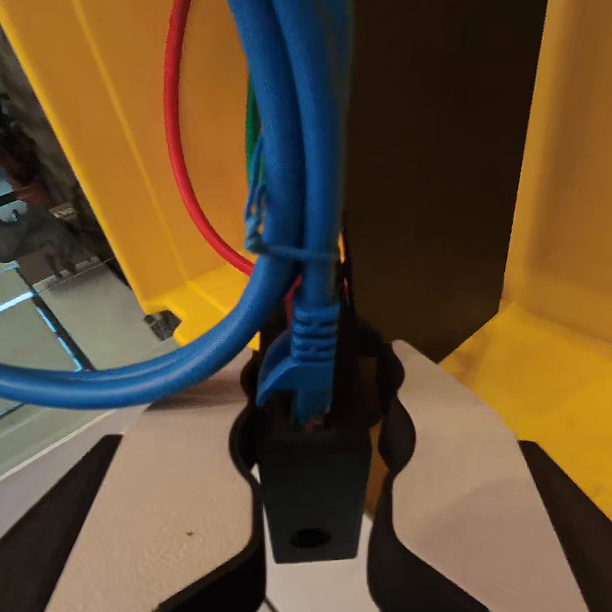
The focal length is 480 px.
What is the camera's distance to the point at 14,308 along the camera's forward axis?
495.6 centimetres

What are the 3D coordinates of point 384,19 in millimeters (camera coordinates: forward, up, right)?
(105, 54, 16)

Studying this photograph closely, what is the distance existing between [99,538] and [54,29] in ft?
0.60

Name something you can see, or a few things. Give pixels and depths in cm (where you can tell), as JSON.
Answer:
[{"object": "green cord", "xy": [252, 118]}, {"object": "blue ethernet plug", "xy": [311, 348], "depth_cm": 8.8}, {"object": "small black switch", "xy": [314, 491], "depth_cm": 10.3}, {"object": "dark divider", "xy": [436, 56], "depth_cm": 11.7}, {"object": "red cord", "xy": [175, 87]}]

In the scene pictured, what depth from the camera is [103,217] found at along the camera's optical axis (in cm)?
22.2

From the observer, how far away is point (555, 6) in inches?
5.41

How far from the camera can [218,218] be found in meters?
0.25

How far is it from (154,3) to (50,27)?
0.04 metres

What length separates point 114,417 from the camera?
9.938 feet

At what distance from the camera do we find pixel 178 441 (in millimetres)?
89

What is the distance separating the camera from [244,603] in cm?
6.6

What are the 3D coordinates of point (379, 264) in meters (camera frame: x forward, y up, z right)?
(0.131, 0.009, 0.020)

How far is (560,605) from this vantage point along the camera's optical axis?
0.06 meters
